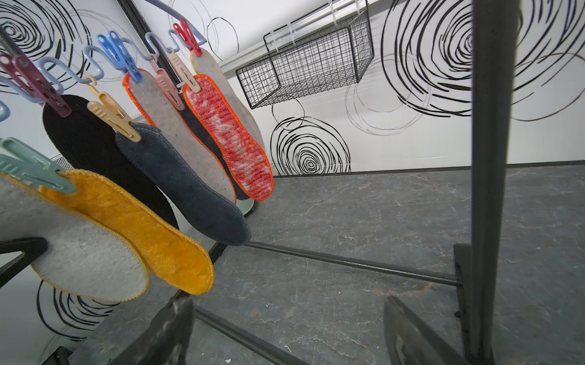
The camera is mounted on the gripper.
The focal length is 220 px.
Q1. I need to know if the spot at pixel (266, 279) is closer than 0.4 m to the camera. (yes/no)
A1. No.

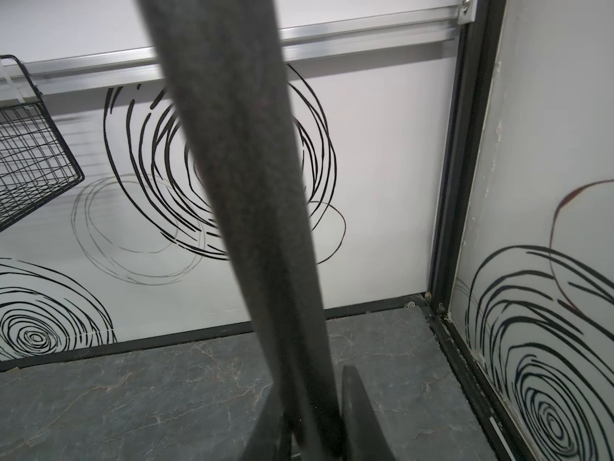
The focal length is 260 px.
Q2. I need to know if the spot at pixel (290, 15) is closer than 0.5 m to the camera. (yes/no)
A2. Yes.

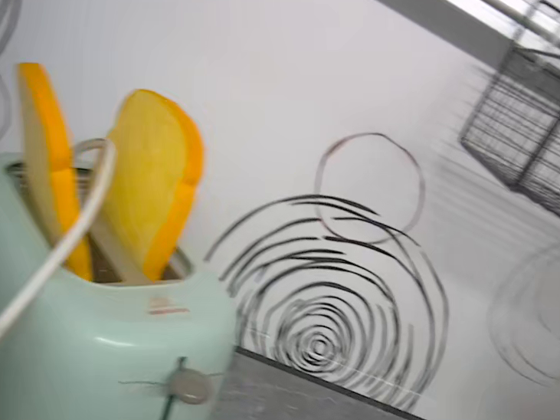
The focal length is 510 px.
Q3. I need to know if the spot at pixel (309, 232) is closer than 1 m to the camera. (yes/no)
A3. Yes.

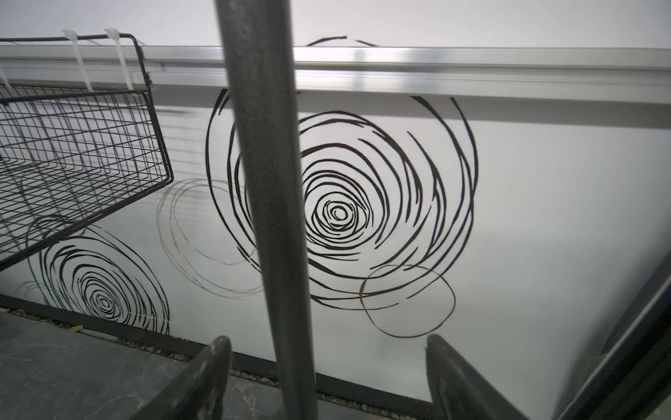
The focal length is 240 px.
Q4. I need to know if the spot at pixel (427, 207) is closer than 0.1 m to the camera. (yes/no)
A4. No.

